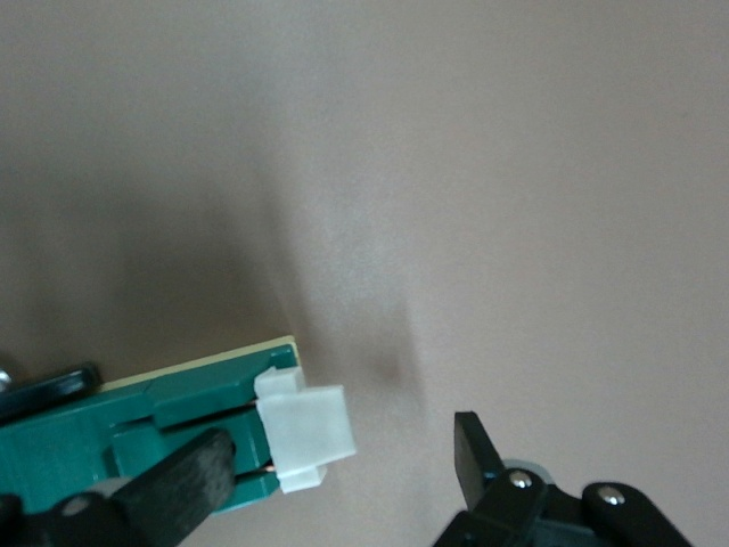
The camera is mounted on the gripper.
Prompt: Quick check: how far is the white slider at (302, 437) from the spot at pixel (226, 202)? Reply in plain English.
Response: Straight-line distance, the white slider at (302, 437) to the spot at pixel (226, 202): 100 millimetres.

Prompt: Give the 3D distance separating the spot at pixel (55, 341) and the spot at pixel (78, 187). Reply in plain English.
Response: Measured point to point, the spot at pixel (55, 341) and the spot at pixel (78, 187) are 61 millimetres apart.

Prompt: From the camera, how far is the white slider at (302, 437)? Reply in plain English.
Response: The camera depth at the white slider at (302, 437) is 140 millimetres.

Prompt: Give the depth of the spot at pixel (212, 160) relative to the camera. Reply in plain English.
Response: In this image, the depth of the spot at pixel (212, 160) is roughly 181 millimetres.

Prompt: How far from the camera would you say the spot at pixel (581, 123) is? Reply in plain English.
Response: The range from the camera to the spot at pixel (581, 123) is 215 millimetres.

